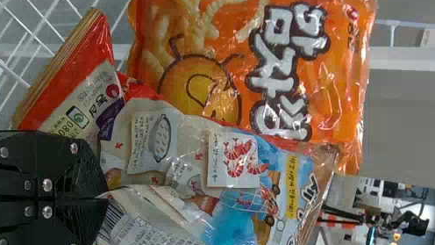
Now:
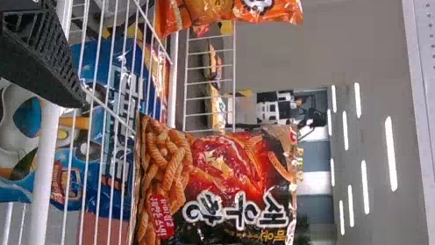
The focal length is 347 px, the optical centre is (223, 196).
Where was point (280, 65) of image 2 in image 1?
[386, 148]
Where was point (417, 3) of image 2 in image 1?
out of view
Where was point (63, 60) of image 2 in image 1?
moved
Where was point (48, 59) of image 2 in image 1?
moved
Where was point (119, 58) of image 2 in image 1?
hidden
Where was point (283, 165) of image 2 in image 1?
out of view
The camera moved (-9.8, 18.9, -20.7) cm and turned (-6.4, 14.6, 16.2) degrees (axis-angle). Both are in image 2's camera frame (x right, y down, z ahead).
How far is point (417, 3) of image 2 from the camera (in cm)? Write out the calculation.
Match in image 1: out of view, so can't triangulate
Estimated depth ≈ 47.5 cm
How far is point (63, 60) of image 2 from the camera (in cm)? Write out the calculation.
Match in image 1: it moved, so can't triangulate
Estimated depth ≈ 13.6 cm
